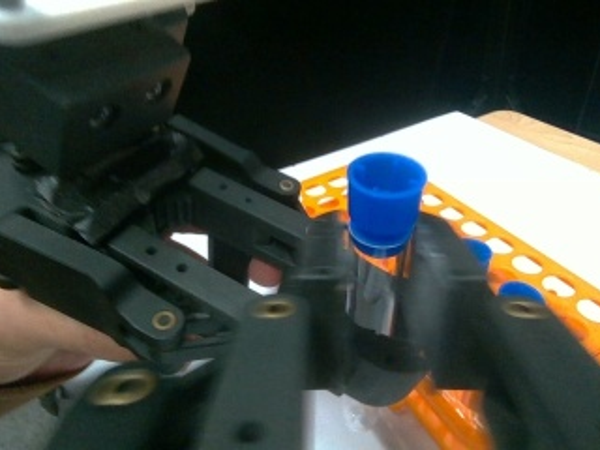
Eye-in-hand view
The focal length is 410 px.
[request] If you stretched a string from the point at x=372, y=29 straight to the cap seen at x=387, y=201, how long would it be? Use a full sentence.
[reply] A straight line from the point at x=372, y=29 to the cap seen at x=387, y=201 would be 1202 millimetres long.
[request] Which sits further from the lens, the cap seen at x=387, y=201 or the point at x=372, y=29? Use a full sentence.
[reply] Of the pair the point at x=372, y=29 and the cap seen at x=387, y=201, the one farther out is the point at x=372, y=29.
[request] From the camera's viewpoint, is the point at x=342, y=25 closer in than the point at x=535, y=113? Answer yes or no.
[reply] Yes
